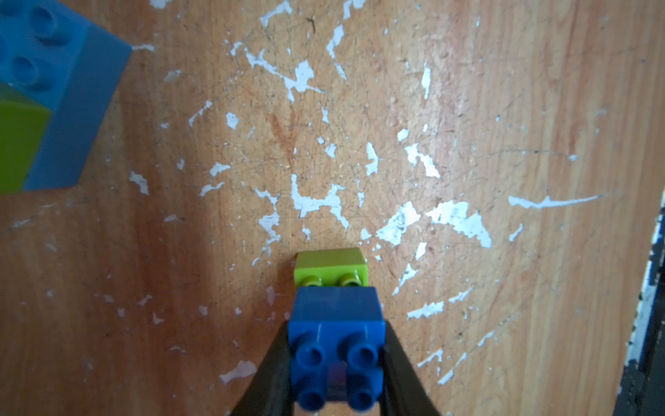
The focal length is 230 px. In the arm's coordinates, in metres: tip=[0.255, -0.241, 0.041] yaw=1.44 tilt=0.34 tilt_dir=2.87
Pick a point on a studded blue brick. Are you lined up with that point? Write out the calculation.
Studded blue brick: pixel (336, 313)
Going straight down, the gripper lands at: (336, 333)
Offset right in the image: about 0.000 m
Offset up in the image: about 0.017 m
Image right, in the arm's axes = (cos(yaw), sin(yaw)) = (cos(1.44), sin(1.44)) = (0.130, 0.991)
Image up, in the arm's axes = (-sin(yaw), cos(yaw)) = (-0.991, 0.130)
Move = offset right * image right + offset up * image up = 0.000 * (0.130, 0.991) + 0.017 * (-0.991, 0.130) = (-0.017, 0.002) m
Target = tip + move = (0.255, -0.241) + (-0.017, 0.002) = (0.238, -0.239) m
Distance to move = sqrt((-0.017)^2 + 0.002^2) = 0.017 m
Lined up (within 0.02 m)? 0.017 < 0.02, so yes
